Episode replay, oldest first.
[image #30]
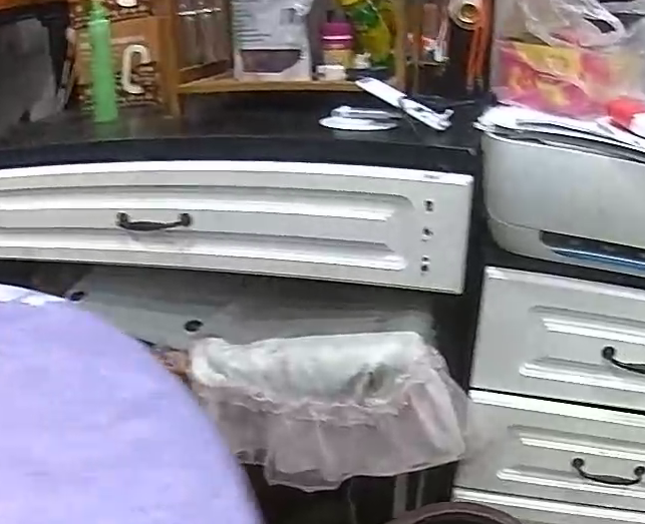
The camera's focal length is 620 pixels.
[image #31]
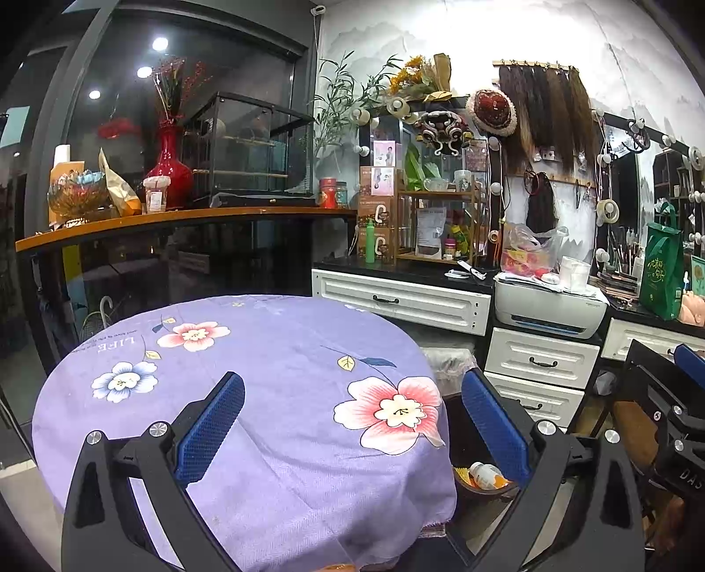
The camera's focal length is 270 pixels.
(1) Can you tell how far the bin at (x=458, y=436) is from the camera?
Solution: 61cm, roughly.
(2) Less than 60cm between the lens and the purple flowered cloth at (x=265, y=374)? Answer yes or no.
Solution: yes
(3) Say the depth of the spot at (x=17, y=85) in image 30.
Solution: Roughly 127cm from the viewpoint.
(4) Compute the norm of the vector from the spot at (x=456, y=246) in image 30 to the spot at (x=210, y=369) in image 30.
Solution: About 37cm apart.
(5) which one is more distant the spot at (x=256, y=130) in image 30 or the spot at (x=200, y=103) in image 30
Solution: My answer is the spot at (x=200, y=103) in image 30.
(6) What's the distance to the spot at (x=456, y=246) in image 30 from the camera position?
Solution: 70cm, roughly.
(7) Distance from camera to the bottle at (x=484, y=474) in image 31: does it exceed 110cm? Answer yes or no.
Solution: no
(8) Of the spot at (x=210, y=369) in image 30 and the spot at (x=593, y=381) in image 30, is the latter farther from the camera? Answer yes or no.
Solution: no
